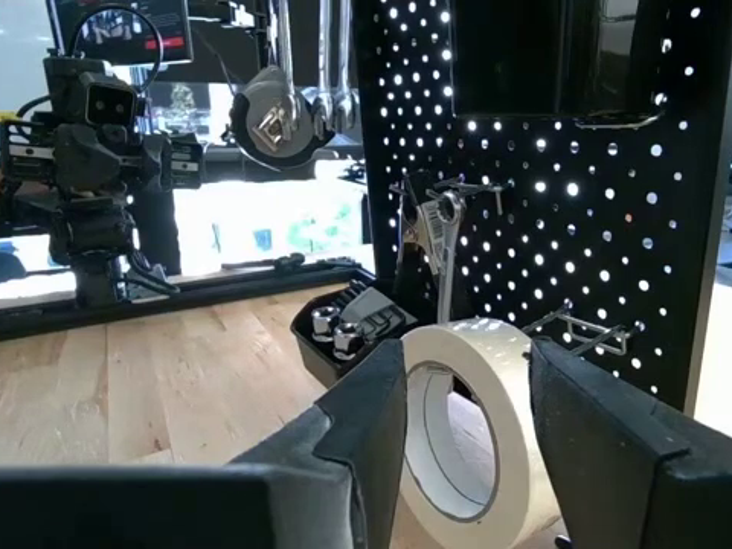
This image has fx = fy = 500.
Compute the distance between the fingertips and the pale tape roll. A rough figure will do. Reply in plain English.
Close to 178 millimetres.
